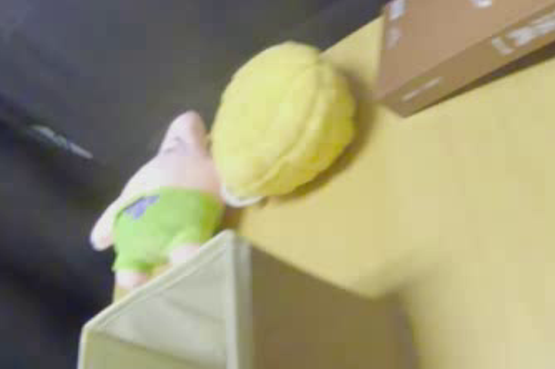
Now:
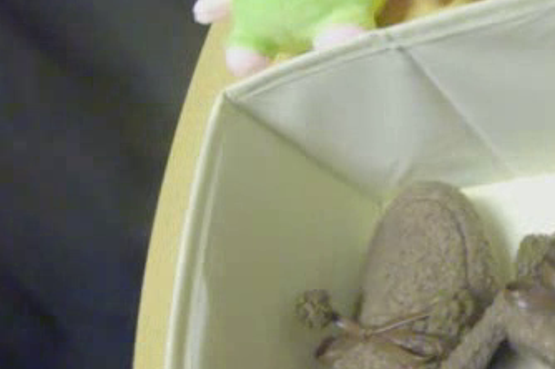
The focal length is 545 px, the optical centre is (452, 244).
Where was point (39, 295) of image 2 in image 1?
out of view
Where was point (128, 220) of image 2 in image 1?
out of view
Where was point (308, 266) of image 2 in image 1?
out of view
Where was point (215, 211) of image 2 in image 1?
out of view
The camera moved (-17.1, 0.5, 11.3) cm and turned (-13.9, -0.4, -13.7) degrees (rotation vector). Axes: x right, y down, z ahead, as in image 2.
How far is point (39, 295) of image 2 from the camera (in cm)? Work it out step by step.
Match in image 1: out of view, so can't triangulate
Depth ≈ 53.3 cm
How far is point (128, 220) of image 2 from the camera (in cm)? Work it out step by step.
Match in image 1: out of view, so can't triangulate
Depth ≈ 67.0 cm
